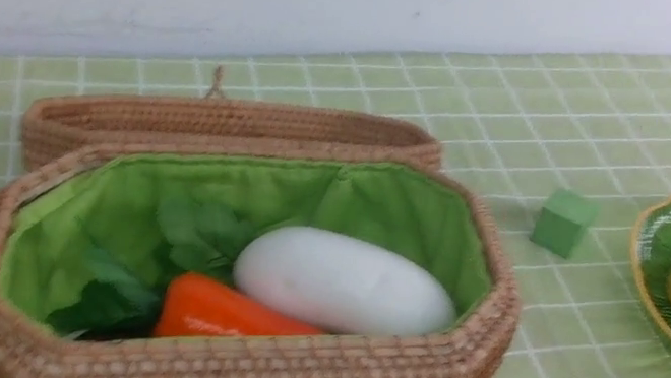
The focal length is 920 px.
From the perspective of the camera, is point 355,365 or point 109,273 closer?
point 355,365

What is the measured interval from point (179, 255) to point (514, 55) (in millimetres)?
549

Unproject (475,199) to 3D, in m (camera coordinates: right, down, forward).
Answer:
(0.075, 0.006, 0.489)

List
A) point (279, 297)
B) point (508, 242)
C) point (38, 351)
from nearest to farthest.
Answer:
1. point (38, 351)
2. point (279, 297)
3. point (508, 242)

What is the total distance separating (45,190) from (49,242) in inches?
1.22

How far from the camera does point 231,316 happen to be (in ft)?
1.525

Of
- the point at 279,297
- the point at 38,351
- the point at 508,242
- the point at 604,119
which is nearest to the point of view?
the point at 38,351

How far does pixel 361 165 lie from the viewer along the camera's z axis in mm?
516

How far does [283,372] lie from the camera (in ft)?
1.293

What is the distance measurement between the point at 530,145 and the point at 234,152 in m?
0.394

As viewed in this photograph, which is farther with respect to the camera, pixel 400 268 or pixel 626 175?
pixel 626 175

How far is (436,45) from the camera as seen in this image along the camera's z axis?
90.5 cm

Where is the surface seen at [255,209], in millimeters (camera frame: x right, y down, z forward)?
(-46, 12, 524)

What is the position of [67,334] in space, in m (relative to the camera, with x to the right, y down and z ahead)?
(-0.139, 0.076, 0.475)

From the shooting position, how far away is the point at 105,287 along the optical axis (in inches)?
19.55

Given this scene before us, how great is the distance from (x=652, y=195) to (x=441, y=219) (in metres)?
0.361

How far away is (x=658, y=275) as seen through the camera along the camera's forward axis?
67.2cm

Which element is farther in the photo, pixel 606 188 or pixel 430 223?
pixel 606 188

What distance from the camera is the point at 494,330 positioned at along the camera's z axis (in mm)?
444

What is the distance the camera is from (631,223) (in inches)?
29.61

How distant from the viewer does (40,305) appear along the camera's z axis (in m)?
0.489

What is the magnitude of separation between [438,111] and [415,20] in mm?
96

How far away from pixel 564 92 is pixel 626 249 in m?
0.242
